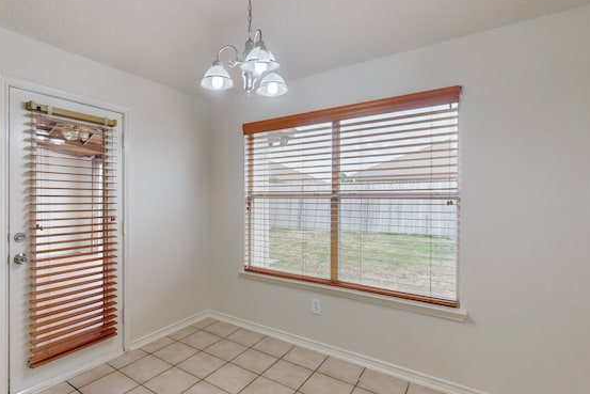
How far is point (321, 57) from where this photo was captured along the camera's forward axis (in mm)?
2364

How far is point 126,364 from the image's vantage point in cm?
239

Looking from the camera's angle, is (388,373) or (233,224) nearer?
(388,373)

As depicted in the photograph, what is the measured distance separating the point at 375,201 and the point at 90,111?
7.57ft

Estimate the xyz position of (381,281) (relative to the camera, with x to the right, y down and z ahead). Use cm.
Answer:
(67, 65, 234)

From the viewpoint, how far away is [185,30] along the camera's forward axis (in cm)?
224

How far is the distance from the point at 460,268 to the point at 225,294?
224 cm

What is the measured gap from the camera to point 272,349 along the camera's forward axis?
2616 millimetres

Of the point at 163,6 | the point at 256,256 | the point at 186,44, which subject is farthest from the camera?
the point at 256,256

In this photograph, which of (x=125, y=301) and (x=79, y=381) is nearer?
(x=79, y=381)

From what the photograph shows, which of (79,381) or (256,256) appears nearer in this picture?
(79,381)

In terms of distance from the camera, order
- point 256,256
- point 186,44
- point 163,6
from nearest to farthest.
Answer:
point 163,6 < point 186,44 < point 256,256

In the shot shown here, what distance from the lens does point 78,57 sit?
2263mm

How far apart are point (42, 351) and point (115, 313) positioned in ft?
1.68

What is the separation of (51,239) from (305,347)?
2108 millimetres

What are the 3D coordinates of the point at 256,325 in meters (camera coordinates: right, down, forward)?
(-0.37, 1.25, 2.97)

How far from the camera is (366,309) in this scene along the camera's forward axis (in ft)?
7.76

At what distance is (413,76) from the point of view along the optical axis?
2179mm

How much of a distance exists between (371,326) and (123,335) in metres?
2.05

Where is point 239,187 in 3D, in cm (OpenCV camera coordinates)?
(-56, -10, 309)

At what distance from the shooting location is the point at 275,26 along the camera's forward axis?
214 cm

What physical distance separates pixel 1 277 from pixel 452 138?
3.04m

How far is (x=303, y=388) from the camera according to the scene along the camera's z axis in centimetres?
210
